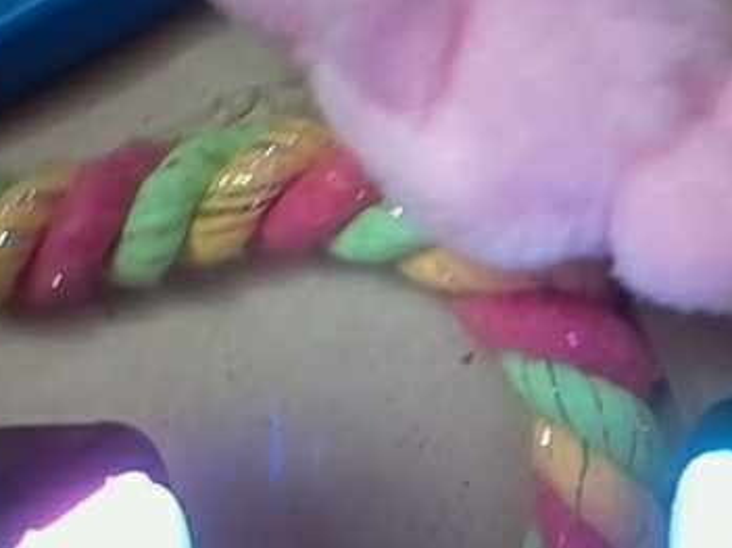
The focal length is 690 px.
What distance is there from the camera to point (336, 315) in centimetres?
9.9

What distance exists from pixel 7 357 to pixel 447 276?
2.61 inches

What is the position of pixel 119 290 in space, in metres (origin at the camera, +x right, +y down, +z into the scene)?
(-0.036, 0.002, 0.102)

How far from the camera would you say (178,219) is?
0.086 metres

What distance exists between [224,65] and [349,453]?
0.194 ft

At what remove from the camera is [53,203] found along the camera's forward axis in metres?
0.087

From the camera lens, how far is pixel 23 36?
3.50 inches

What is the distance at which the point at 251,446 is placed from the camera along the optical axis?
100 mm

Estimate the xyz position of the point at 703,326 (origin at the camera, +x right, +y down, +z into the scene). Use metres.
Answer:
(0.044, 0.007, 0.088)

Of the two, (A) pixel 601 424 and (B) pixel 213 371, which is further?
(B) pixel 213 371

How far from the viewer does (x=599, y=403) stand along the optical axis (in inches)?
3.10

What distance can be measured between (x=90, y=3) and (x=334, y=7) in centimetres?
5.2

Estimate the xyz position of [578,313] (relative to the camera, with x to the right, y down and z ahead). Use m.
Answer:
(0.025, 0.005, 0.079)

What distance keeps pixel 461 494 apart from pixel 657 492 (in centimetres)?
2.7

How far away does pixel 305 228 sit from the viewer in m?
0.086

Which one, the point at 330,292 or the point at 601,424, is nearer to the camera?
the point at 601,424

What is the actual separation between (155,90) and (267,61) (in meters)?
0.018

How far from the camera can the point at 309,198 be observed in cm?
8.4

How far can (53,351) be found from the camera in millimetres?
102

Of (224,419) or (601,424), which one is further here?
(224,419)

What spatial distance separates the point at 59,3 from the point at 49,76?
0.015 metres
